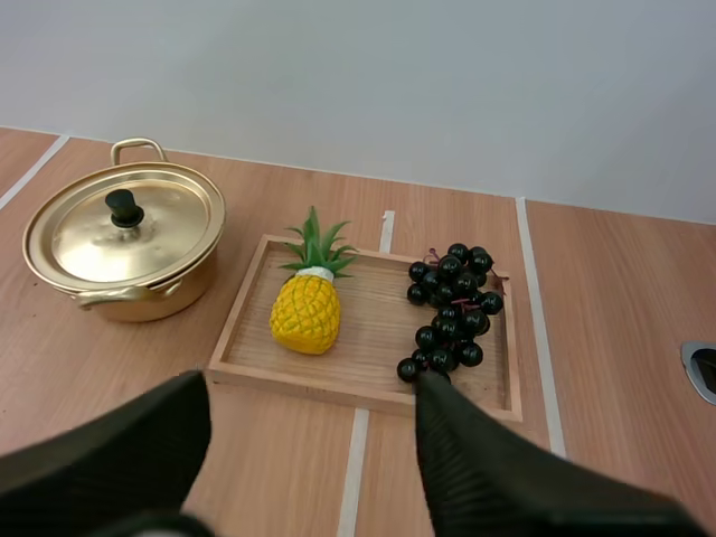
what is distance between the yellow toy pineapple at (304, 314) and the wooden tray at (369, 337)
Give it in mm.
80mm.
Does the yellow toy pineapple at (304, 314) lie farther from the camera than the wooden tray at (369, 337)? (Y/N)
N.
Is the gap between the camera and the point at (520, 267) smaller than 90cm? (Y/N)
Y.
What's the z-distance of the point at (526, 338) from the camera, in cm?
42.4cm.
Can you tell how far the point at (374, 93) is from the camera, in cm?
47.7cm.
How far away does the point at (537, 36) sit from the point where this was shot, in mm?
409mm.
